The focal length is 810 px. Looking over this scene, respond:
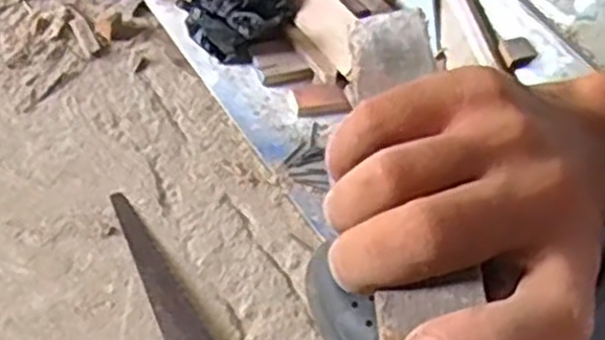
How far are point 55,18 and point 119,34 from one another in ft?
0.286

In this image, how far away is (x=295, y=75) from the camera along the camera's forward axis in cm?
99.2

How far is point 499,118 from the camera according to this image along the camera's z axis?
0.823 feet

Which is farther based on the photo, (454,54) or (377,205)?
(454,54)

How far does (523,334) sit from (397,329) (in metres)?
0.036

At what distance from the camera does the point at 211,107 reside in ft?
3.259

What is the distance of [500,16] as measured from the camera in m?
0.974

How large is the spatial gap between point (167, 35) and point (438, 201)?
2.856ft

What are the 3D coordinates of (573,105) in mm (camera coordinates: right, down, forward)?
(97, -23, 295)

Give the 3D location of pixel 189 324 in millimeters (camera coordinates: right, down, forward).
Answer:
(-114, 157, 810)

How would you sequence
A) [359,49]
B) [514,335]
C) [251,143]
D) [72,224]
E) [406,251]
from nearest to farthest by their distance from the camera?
[514,335] < [406,251] < [359,49] < [72,224] < [251,143]

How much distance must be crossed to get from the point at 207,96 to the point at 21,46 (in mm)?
248

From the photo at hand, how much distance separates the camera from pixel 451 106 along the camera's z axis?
0.848ft

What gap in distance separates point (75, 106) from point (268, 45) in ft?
0.818

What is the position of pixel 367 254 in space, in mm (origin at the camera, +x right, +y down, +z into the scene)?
(18, 24, 227)

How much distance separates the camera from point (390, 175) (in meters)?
0.238

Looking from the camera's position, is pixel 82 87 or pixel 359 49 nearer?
pixel 359 49

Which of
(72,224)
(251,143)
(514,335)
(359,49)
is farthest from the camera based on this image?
(251,143)

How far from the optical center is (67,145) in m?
0.937

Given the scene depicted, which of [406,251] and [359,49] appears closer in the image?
[406,251]

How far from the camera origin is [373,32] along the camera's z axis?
33.0 cm

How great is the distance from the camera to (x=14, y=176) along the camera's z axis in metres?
0.903

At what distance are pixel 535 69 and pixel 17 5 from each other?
25.95 inches
